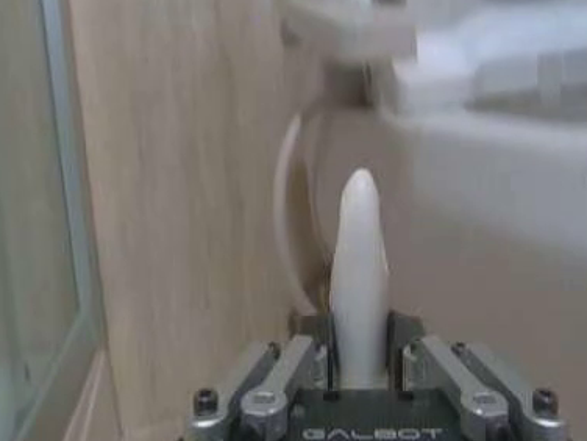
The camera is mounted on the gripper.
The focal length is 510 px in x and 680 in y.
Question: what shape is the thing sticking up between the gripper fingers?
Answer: It's long and narrow, tapering to a rounded tip.

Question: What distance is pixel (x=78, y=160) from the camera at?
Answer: About 30.1 inches

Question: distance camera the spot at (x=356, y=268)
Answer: About 7.5 inches

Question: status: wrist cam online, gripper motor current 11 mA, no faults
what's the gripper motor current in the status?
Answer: 11 mA

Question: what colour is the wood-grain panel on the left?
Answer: It's a light beige-brown.

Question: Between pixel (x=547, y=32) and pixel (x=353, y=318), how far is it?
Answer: About 18.7 inches

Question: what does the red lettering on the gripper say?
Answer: The lettering isn't red; it's light grey and says GALBOT.

